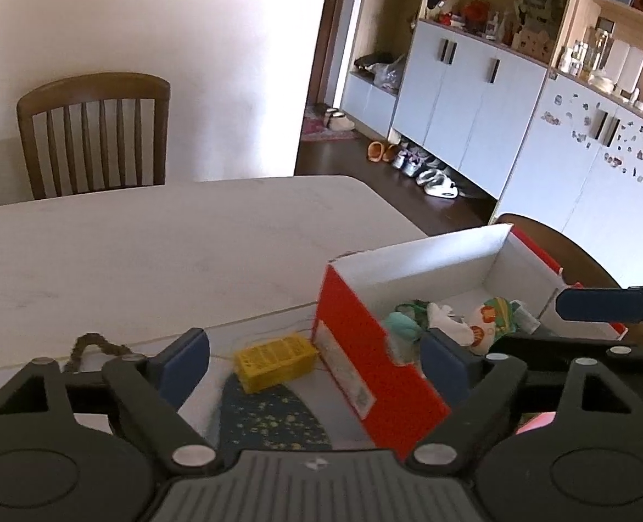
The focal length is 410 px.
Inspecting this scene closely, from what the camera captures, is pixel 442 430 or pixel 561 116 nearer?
pixel 442 430

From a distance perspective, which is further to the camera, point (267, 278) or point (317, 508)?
point (267, 278)

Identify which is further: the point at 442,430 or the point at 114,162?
the point at 114,162

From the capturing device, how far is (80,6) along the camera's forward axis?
31.73 inches

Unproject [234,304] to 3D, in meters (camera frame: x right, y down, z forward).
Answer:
(-0.096, 0.048, 0.447)

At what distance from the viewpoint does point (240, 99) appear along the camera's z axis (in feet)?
4.145

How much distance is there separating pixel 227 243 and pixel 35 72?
2.935 feet

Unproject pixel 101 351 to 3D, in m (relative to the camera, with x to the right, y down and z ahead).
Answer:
(-0.212, 0.090, 0.352)

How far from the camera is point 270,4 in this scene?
109.1cm

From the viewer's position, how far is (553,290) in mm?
438

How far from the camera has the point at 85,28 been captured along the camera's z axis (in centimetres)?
85.5

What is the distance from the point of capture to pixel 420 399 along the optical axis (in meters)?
0.276

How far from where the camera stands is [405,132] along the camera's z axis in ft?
8.537

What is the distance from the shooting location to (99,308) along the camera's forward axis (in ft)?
1.299

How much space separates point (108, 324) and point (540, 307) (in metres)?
0.501

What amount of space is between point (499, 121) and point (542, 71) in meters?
0.383

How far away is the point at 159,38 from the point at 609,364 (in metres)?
1.247

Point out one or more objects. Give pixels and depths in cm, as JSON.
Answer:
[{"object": "table", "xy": [99, 266], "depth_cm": 44.4}, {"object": "red box", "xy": [374, 364], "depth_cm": 32.1}]
